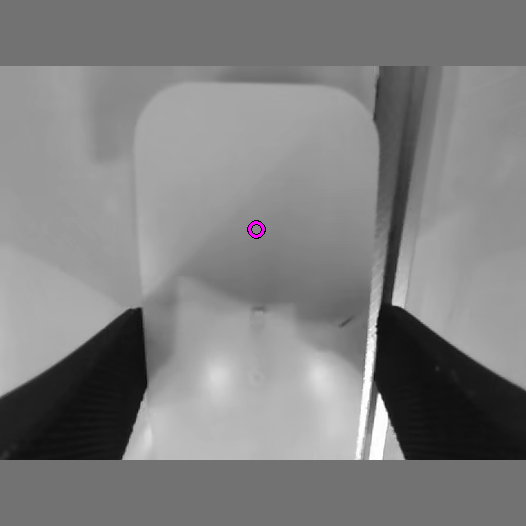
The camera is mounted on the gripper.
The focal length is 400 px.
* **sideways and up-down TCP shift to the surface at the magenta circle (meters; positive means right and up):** [-0.001, 0.032]
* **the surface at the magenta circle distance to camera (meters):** 0.110
